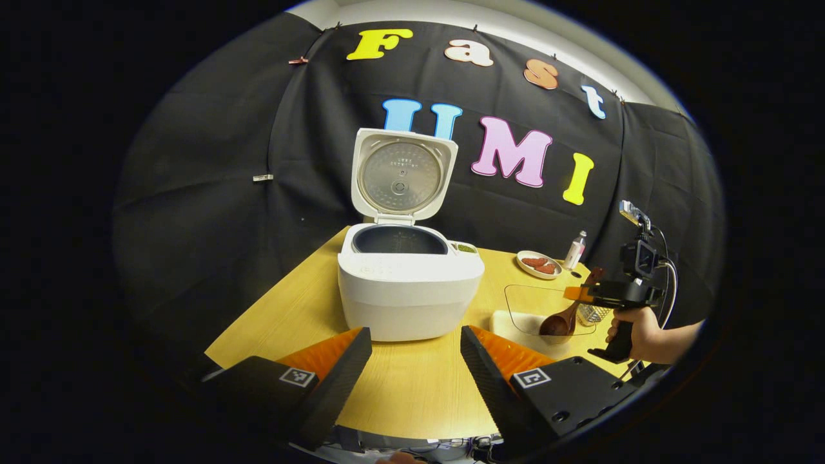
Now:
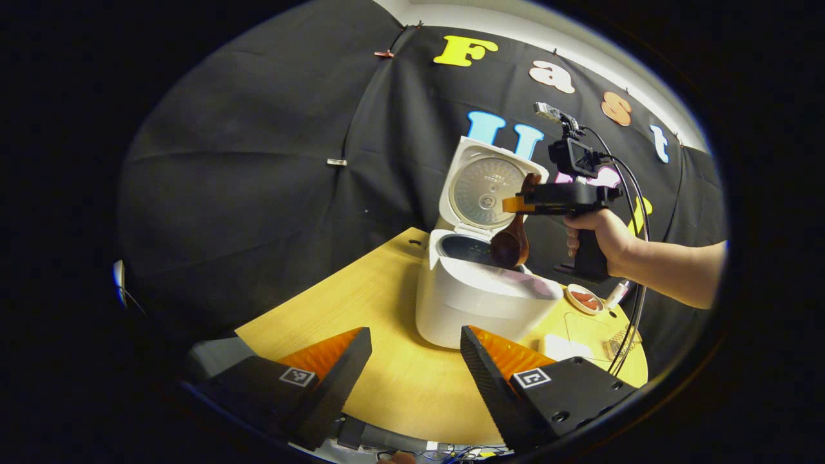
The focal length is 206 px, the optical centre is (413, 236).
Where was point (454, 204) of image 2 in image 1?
[367, 196]
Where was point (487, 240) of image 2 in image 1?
[410, 224]
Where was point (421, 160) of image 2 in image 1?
[343, 158]
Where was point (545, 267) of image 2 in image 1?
[489, 236]
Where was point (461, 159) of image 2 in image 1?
[362, 151]
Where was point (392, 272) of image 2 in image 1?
[326, 275]
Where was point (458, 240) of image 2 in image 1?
[378, 231]
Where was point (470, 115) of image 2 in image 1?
[385, 104]
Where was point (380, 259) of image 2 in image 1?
[314, 264]
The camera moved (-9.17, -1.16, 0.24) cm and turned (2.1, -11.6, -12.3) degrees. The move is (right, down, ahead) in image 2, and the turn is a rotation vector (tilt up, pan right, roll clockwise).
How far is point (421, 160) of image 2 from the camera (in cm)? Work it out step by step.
Match in image 1: (343, 158)
Lens distortion: too large to triangulate
Estimated depth ≈ 83.8 cm
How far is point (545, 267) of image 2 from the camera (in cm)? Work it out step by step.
Match in image 1: (489, 236)
Lens distortion: too large to triangulate
Estimated depth ≈ 79.2 cm
